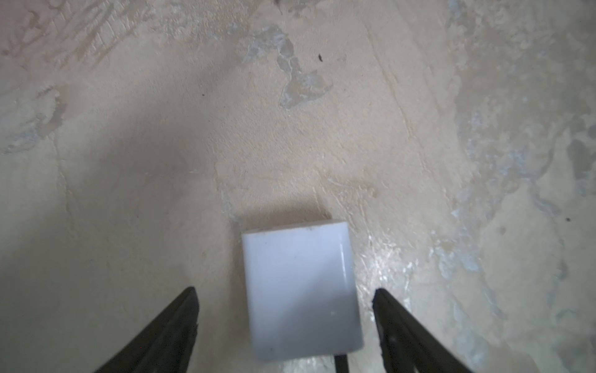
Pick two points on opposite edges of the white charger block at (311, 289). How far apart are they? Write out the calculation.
True size ~ 4.7 cm
Edges: (247, 298), (354, 284)
Size in pixels = sqrt((354 - 247)**2 + (298 - 284)**2) = 108 px
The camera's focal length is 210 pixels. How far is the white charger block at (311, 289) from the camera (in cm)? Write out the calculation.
Distance from the camera = focal length * true size / size in pixels = 210 * 4.7 / 108 = 9.1 cm
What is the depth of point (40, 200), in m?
0.123
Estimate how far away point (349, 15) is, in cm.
13.9
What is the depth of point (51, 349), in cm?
11.2
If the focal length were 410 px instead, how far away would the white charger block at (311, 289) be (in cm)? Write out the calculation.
Distance from the camera = focal length * true size / size in pixels = 410 * 4.7 / 108 = 17.8 cm
